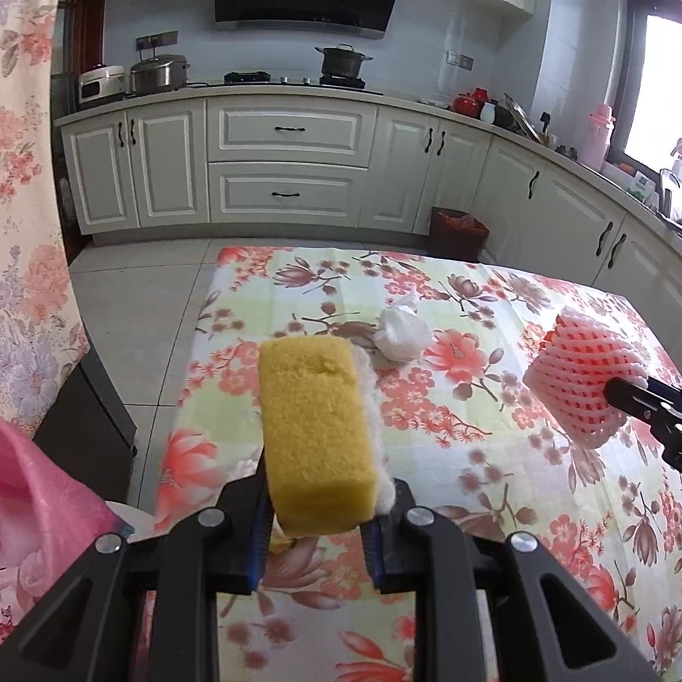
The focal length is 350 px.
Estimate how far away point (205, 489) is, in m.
0.217
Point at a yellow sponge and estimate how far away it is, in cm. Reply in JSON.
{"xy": [319, 455], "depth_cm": 7.5}
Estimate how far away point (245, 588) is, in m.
0.063
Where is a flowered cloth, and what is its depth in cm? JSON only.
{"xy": [319, 650], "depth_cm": 15.4}
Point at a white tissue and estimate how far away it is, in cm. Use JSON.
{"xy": [403, 334], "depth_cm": 27.9}
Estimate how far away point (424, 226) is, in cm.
161.6
